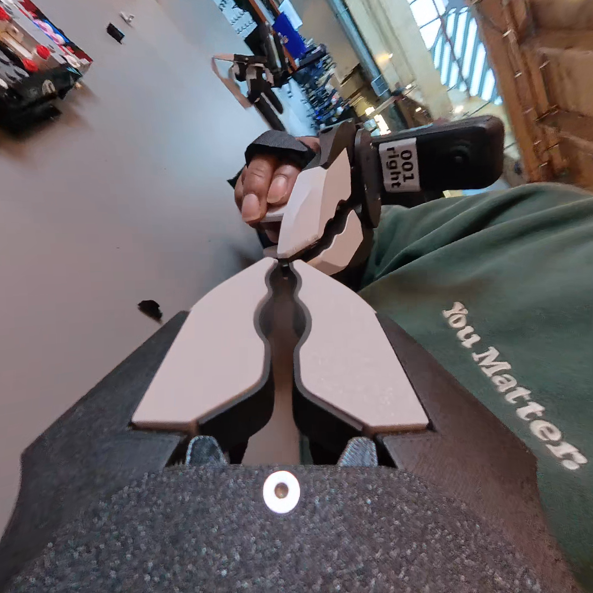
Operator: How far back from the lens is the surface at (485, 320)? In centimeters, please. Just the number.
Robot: 23.5
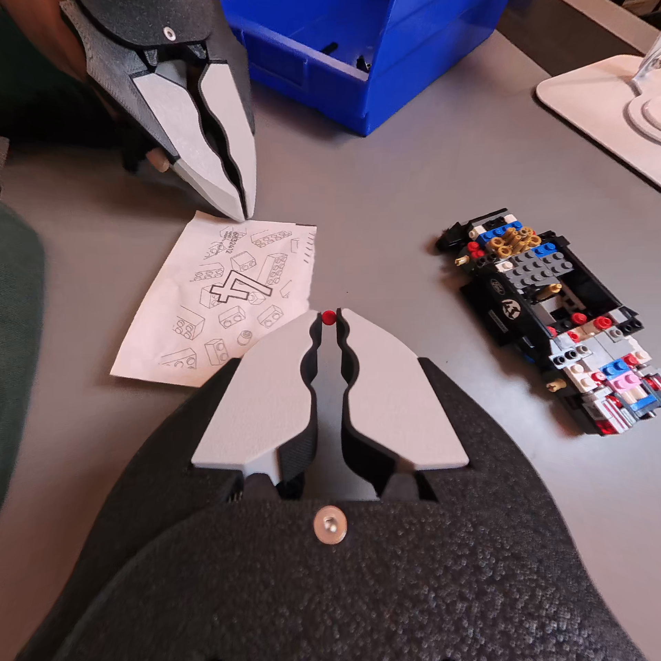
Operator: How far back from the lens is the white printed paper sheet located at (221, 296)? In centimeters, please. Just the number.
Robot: 19.2
